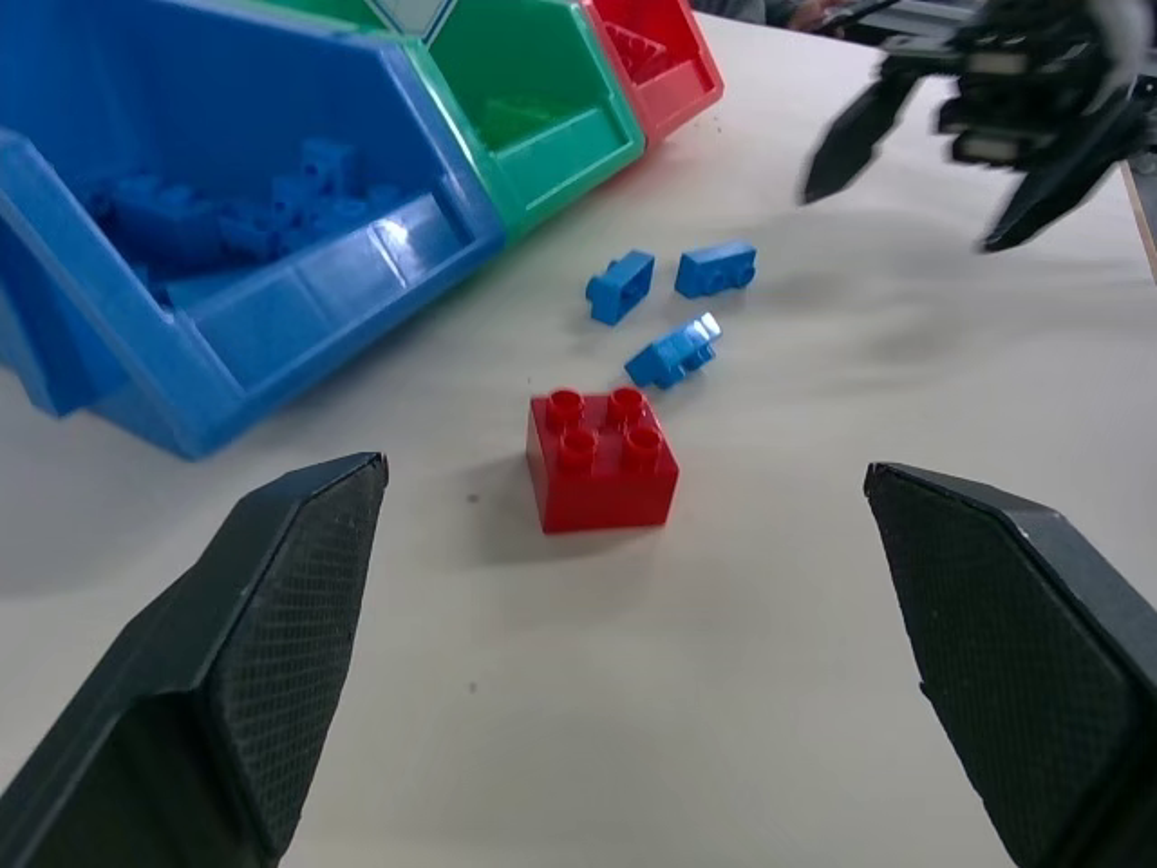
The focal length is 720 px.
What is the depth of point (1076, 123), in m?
0.26
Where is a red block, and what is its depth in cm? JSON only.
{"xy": [604, 471], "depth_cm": 16.8}
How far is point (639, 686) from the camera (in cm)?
14.5
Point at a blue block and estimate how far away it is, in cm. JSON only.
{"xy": [617, 290], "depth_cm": 24.4}
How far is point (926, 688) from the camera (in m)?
0.09
